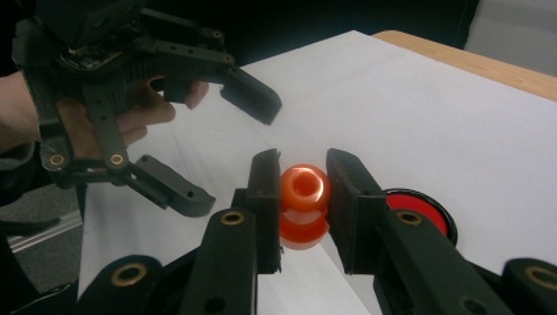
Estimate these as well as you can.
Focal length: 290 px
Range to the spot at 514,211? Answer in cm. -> 22.0 centimeters.
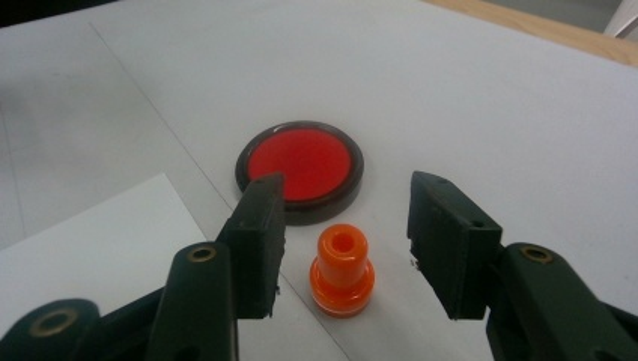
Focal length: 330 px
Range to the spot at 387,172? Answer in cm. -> 18.5 centimeters.
